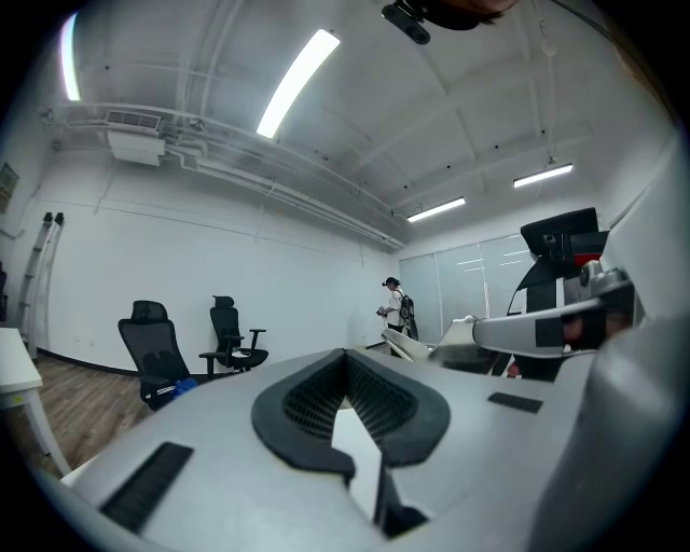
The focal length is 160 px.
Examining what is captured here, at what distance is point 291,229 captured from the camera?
277.7 cm

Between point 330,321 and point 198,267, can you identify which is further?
point 330,321

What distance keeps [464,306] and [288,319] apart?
3.74m

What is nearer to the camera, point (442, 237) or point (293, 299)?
point (293, 299)

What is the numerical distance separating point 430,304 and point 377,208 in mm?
2800

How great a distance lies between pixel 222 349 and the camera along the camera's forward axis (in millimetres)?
1472

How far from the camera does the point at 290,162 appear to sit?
2294 mm

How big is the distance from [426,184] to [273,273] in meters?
3.67

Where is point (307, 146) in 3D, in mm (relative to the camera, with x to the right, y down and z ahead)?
(-642, -2236, 2390)

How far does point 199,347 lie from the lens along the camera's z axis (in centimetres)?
156.6

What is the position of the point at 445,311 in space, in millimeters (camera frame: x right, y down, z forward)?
(2462, 923, 3522)

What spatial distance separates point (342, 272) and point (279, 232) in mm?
1510

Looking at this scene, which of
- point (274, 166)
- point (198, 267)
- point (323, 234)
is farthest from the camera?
point (323, 234)

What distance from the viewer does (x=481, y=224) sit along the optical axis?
3134 millimetres

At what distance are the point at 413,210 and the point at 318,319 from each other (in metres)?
3.81

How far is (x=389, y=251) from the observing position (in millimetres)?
4983

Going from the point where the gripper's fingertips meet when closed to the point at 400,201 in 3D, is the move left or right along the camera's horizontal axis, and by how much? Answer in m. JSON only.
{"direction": "right", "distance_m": 1.368}

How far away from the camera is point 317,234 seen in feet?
10.38

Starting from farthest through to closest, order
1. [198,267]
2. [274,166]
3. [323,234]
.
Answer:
1. [323,234]
2. [274,166]
3. [198,267]

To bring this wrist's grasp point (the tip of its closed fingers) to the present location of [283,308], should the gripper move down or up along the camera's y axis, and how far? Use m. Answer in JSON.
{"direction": "down", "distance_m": 0.518}

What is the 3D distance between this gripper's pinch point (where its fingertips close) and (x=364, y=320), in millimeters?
3807

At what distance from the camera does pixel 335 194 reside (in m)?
3.41

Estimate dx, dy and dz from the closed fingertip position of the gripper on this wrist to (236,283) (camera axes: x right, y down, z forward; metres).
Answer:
(-1.524, 0.086, 1.932)

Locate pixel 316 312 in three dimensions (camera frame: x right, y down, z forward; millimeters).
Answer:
(-509, 711, 2884)

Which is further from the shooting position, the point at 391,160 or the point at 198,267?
the point at 391,160

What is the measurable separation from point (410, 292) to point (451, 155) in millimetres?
3452

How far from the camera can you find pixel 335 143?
7.881 feet
